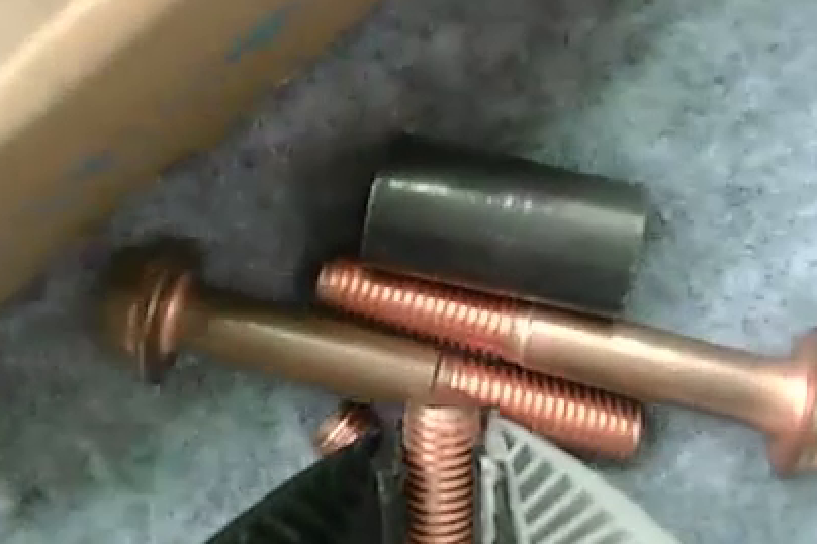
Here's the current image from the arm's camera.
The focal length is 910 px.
Q: is the dark grey metal sleeve @ (528,229) thinner than 40 mm across
(yes/no)
A: Yes.
Q: how big is the dark grey metal sleeve @ (528,229) lengthwise
A: 33 mm end to end.
Q: Quick one: the cardboard box @ (11,83) or the copper bolt @ (158,312), which is farther out from the camera?
A: The farther one is the copper bolt.
